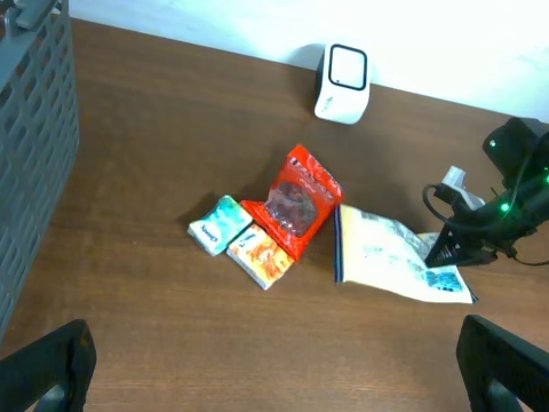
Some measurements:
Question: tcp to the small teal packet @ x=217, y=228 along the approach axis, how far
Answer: 35.3 cm from the fingertips.

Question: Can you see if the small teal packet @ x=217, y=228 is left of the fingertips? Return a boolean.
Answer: true

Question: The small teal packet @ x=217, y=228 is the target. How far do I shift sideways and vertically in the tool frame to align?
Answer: Shift 8.1 cm to the left and 16.8 cm down.

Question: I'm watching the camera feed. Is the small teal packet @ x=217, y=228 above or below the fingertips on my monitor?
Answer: The small teal packet @ x=217, y=228 appears above the fingertips in the image.

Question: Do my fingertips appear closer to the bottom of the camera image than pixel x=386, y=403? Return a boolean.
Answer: False.

